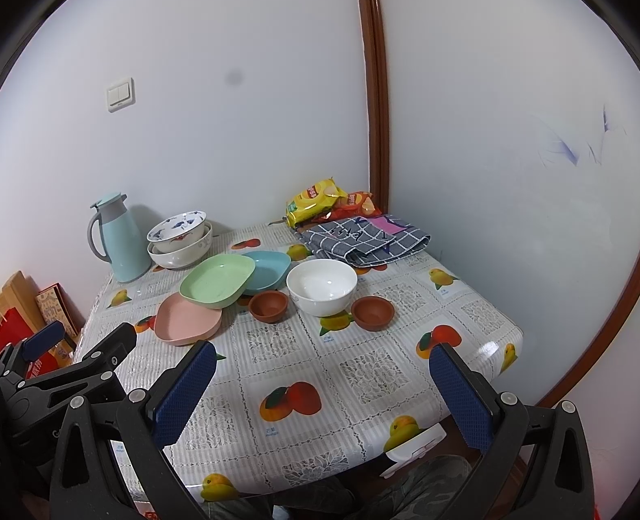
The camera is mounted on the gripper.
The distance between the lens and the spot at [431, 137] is 599 mm.
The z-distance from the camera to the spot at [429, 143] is 616 mm.
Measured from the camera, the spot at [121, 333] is 118 mm away.
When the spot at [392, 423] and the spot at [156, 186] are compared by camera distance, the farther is the spot at [156, 186].
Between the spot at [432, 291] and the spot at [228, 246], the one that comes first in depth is the spot at [432, 291].
